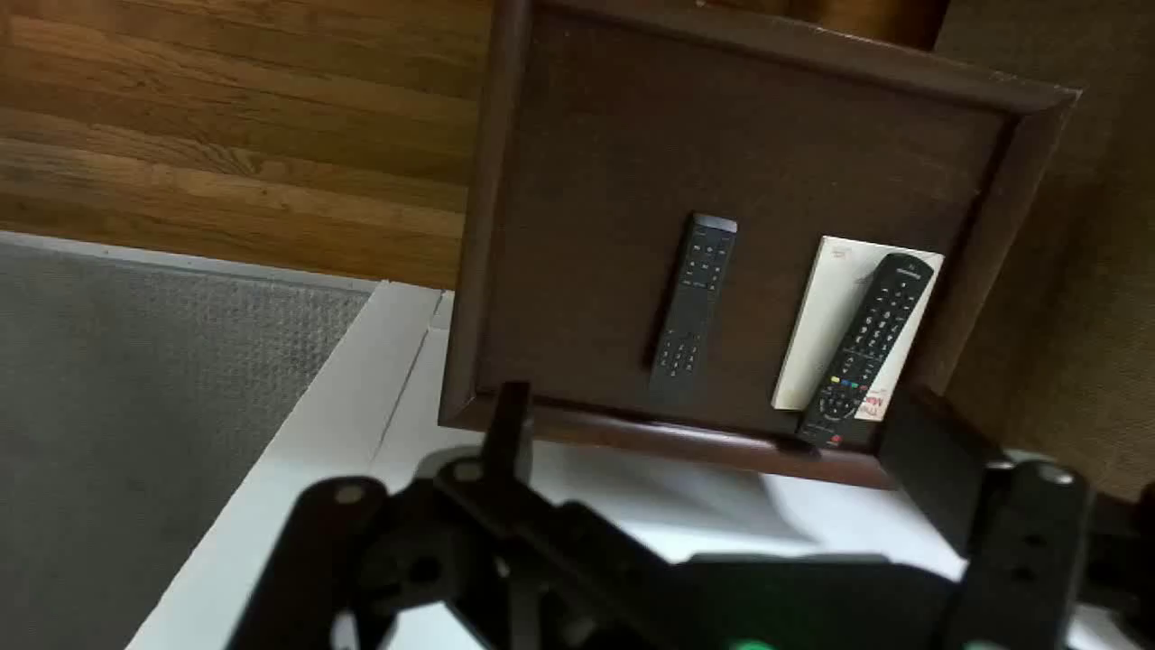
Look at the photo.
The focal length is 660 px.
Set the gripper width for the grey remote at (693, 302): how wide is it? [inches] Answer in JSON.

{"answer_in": 2}

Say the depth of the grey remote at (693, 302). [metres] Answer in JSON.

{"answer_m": 0.63}

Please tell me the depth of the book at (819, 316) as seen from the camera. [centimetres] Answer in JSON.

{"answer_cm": 66}

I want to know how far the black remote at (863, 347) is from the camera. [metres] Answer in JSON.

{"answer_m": 0.65}

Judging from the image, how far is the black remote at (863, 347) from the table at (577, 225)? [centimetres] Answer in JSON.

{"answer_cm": 30}

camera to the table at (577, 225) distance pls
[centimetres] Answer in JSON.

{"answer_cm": 62}

